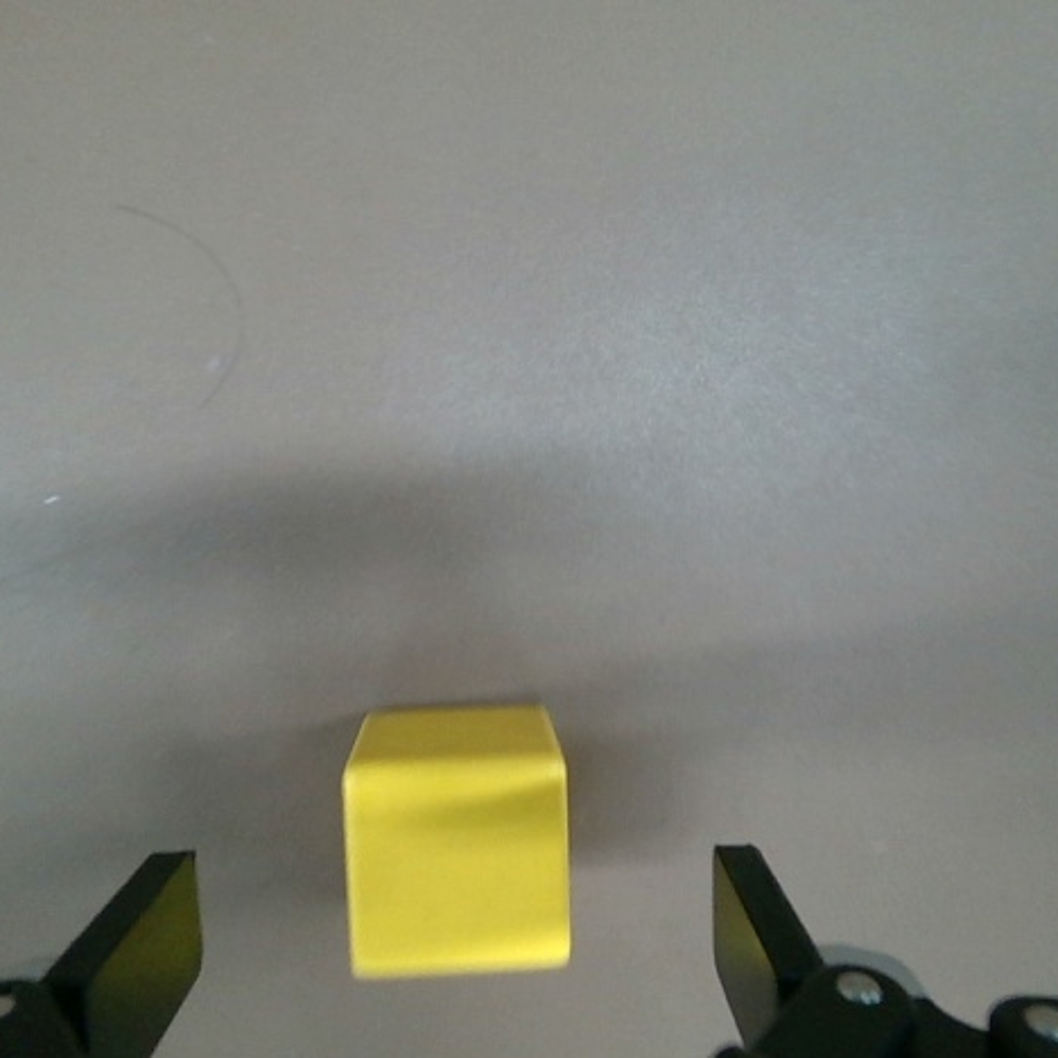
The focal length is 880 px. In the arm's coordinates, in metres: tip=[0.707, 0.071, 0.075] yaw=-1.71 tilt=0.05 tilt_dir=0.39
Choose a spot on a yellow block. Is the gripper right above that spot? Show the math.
Yellow block: pixel (455, 792)
Where the gripper would land: (467, 807)
Error right in the picture ≈ -0.002 m
Error up in the picture ≈ 0.003 m
Picture right, in the arm's axes = (cos(yaw), sin(yaw)) = (cos(-1.71), sin(-1.71)) = (-0.139, -0.990)
Picture up, in the arm's axes = (-sin(yaw), cos(yaw)) = (0.990, -0.139)
Move = error right · picture right + error up · picture up = -0.002 · (-0.139, -0.990) + 0.003 · (0.990, -0.139) = (0.003, 0.002) m
New position = tip + move = (0.707, 0.071) + (0.003, 0.002) = (0.710, 0.073) m
Length of the move = √(0.003² + 0.002²) = 0.004 m
Lined up (within 0.02 m)? 0.004 < 0.02, so yes
